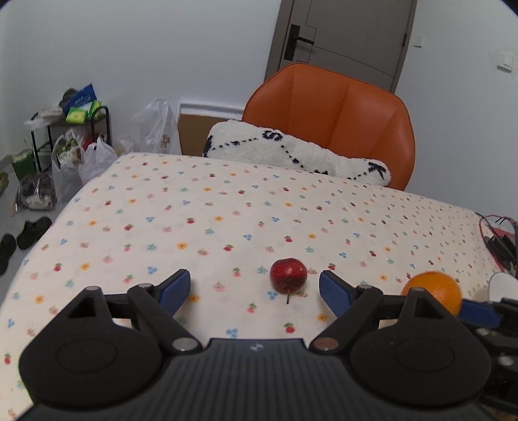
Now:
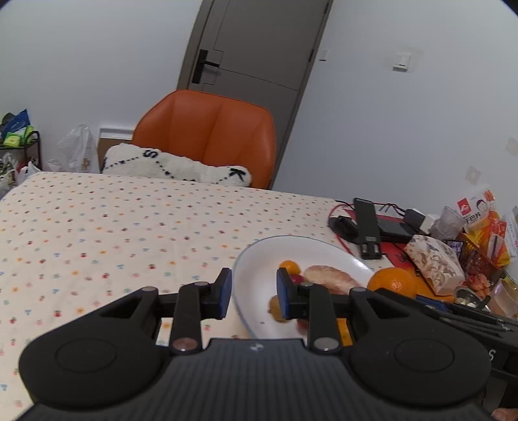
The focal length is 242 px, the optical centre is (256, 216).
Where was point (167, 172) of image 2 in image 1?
[295, 160]
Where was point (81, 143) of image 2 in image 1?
[160, 119]
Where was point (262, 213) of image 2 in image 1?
[443, 233]
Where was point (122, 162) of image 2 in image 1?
[236, 143]
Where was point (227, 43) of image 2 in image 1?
[320, 20]
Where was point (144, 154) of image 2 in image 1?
[264, 135]
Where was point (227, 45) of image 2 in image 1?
[319, 21]
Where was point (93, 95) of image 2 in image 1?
[170, 68]
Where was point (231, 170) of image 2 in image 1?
[370, 165]
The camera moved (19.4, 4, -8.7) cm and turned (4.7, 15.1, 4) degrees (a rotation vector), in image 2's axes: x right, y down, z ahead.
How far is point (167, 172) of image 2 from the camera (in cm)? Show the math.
Match in image 1: (295, 160)
Lens distortion: too large to triangulate
Depth ≈ 66.5 cm
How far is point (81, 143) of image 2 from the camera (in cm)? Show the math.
Match in image 1: (160, 119)
Lens distortion: too large to triangulate
Depth ≈ 112.1 cm
